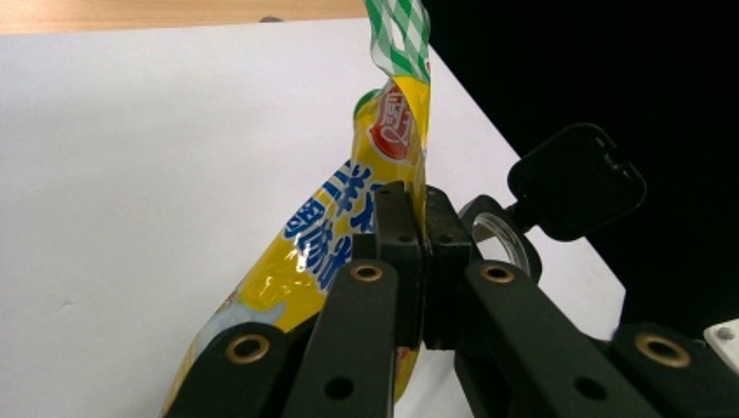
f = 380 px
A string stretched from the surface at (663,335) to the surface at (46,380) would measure 0.220 m.
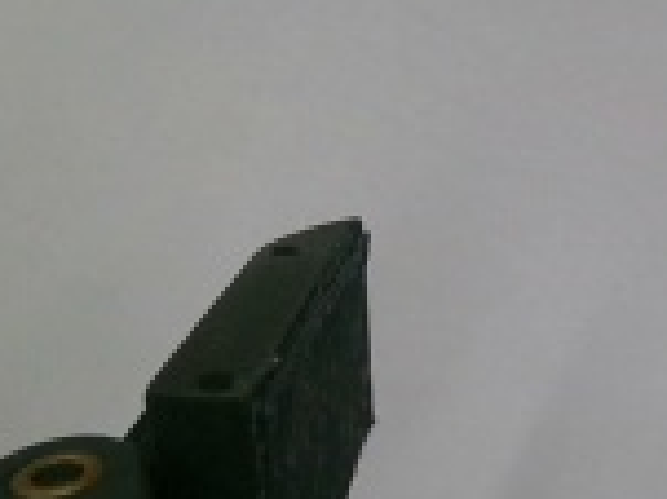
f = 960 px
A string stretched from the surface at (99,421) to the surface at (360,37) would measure 0.112 m.
